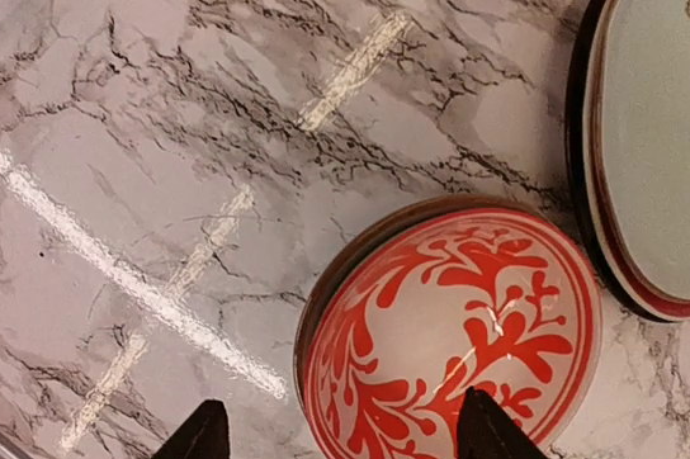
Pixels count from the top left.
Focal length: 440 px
[request] Is the bowl @ [447, 342] left or right of the gripper, and by how much?
[reply] Roughly 1.9 inches right for the bowl @ [447, 342].
[request] how far is the bowl @ [447, 342] in front of gripper along the direction its pointing
[reply] The bowl @ [447, 342]: 2.9 inches.
